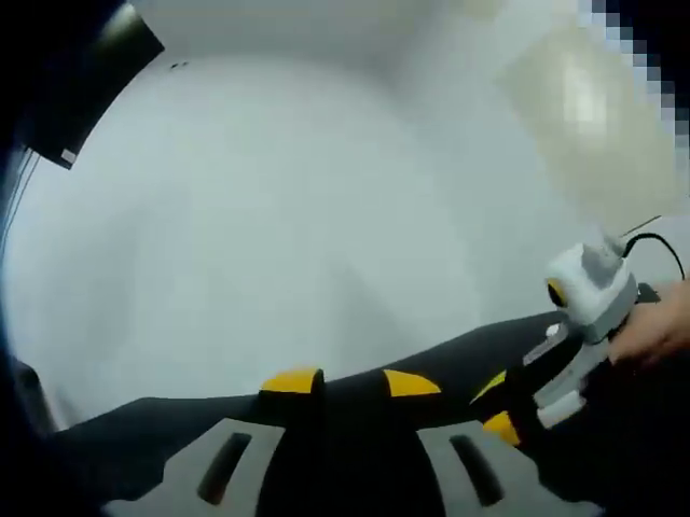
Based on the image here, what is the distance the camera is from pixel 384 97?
3.145 ft

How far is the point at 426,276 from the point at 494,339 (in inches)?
12.55

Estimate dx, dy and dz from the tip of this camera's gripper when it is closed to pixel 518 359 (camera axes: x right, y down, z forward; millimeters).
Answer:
(292, 113, 171)

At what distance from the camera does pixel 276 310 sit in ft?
1.77

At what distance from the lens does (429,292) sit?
730mm

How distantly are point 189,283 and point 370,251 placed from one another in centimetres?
51.8

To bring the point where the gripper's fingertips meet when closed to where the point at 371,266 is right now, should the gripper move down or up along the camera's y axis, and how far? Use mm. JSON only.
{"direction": "up", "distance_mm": 47}

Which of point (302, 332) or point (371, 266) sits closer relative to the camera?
point (302, 332)

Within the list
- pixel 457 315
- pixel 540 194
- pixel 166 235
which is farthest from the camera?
pixel 457 315

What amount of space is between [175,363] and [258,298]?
28.7cm

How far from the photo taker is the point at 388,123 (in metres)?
0.90

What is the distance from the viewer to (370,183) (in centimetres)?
75.1

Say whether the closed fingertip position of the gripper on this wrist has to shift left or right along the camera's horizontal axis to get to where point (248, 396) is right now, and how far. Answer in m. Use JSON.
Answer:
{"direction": "left", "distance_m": 0.237}

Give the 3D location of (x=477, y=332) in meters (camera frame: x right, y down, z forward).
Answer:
(0.441, 0.237, 0.696)

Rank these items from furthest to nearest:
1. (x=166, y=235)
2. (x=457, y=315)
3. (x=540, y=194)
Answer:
(x=457, y=315) → (x=540, y=194) → (x=166, y=235)

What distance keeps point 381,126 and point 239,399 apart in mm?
1092

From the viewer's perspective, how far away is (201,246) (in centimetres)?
50.0

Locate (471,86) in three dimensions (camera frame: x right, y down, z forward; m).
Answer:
(0.505, -0.754, 0.639)

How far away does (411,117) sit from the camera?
972 mm

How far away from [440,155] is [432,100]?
0.30 metres

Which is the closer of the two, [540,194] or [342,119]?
[540,194]

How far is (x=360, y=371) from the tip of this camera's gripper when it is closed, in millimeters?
511

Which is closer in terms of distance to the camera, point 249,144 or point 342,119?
point 249,144

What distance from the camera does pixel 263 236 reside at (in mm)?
573

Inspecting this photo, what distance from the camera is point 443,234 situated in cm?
82.4

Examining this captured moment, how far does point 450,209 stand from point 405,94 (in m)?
0.71

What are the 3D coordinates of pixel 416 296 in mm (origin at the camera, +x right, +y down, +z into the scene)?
(207, 100, 705)
